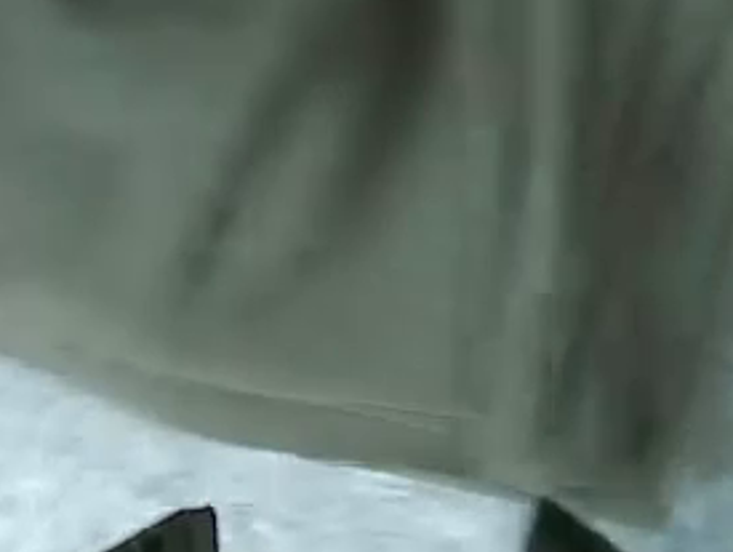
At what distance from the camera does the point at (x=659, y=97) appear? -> 7.5 inches
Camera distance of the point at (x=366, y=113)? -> 7.7 inches
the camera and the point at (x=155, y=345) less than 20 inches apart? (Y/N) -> Y
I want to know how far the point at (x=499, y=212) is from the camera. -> 7.7 inches
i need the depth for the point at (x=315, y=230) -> 7.8 inches
